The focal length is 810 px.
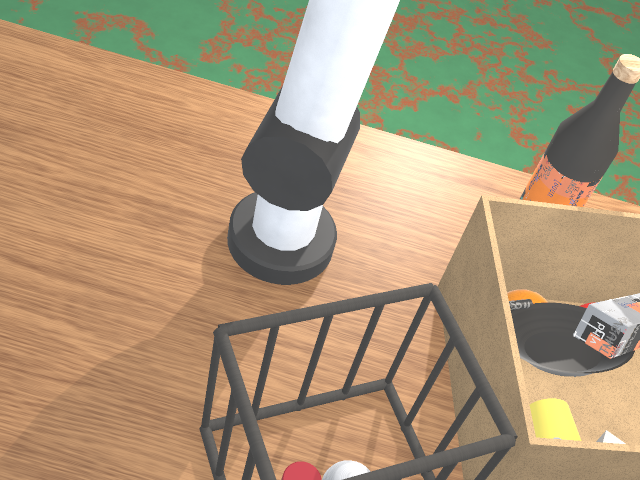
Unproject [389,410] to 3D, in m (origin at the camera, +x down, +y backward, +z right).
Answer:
(0.190, -0.901, 0.077)

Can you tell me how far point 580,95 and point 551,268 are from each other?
1.673 m

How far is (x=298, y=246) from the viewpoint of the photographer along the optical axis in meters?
0.977

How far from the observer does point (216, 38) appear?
7.757 feet

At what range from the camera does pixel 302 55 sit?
0.776 metres

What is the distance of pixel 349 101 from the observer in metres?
0.808

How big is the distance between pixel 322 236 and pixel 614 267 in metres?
0.361

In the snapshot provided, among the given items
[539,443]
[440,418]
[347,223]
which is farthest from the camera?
[347,223]

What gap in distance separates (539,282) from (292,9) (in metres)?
1.735

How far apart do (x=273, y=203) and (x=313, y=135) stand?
10.3cm

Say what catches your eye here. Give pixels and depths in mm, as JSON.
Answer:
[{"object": "plate", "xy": [557, 342], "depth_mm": 898}]

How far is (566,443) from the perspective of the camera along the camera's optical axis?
71.6 cm

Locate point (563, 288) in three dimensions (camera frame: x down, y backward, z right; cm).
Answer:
(6.2, -102.6, 30.9)

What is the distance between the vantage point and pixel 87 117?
3.644ft

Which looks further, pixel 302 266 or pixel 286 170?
pixel 302 266

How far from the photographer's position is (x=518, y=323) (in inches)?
36.04

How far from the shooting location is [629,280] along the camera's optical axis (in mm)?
1015

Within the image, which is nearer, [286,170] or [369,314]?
[286,170]
